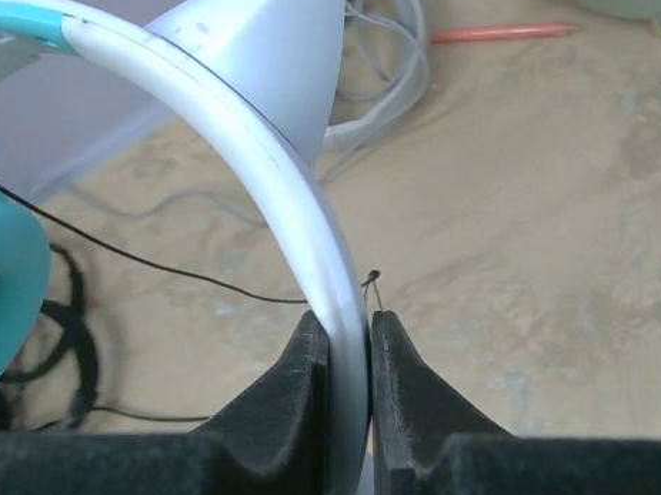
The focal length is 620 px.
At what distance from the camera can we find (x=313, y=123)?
147 mm

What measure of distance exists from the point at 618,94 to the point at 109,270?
542 millimetres

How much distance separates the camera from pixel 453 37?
1.914 feet

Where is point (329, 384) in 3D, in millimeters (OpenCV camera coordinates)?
(0, 21, 97)

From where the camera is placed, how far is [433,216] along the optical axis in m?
0.553

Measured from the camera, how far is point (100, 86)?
2.203 ft

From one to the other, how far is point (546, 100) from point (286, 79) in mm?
450

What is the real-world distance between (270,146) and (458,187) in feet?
1.447

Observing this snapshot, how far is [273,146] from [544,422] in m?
0.417

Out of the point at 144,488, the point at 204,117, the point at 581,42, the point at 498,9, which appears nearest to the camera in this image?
the point at 144,488

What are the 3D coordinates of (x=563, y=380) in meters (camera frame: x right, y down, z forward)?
(0.181, 0.103, 0.472)

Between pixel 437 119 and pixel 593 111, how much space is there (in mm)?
136

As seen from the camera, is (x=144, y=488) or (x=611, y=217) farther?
(x=611, y=217)

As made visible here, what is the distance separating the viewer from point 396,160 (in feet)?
1.911

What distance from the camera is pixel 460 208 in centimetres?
54.4

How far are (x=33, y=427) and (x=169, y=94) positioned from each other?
661 mm

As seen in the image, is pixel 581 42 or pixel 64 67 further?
pixel 64 67

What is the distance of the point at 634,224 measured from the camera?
480 mm

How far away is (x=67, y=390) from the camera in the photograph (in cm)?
67.3

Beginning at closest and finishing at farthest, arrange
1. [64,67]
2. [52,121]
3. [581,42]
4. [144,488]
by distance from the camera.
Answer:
1. [144,488]
2. [581,42]
3. [64,67]
4. [52,121]

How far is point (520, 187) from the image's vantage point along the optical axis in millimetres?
526

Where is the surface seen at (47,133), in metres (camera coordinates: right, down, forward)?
(-0.316, -0.128, 0.710)

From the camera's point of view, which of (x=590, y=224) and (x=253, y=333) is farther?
(x=253, y=333)
